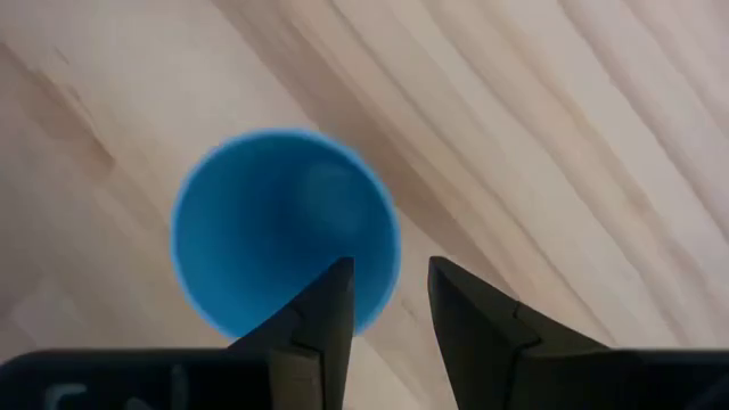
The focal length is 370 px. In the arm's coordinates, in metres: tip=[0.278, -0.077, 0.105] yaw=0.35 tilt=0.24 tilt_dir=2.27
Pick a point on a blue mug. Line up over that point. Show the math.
Blue mug: pixel (285, 208)
Where the gripper would land: (396, 262)
Gap right in the image ≈ -0.061 m
Gap up in the image ≈ 0.005 m
Image right, in the arm's axes = (cos(yaw), sin(yaw)) = (cos(0.35), sin(0.35)) = (0.939, 0.343)
Image up, in the arm's axes = (-sin(yaw), cos(yaw)) = (-0.343, 0.939)
Move = gap right · image right + gap up · image up = -0.061 · (0.939, 0.343) + 0.005 · (-0.343, 0.939) = (-0.059, -0.016) m
New position = tip + move = (0.278, -0.077) + (-0.059, -0.016) = (0.219, -0.093) m
Length of the move = √((-0.059)² + (-0.016)²) = 0.061 m
Lined up to begin with (within 0.02 m)? 0.061 ≥ 0.02, so no
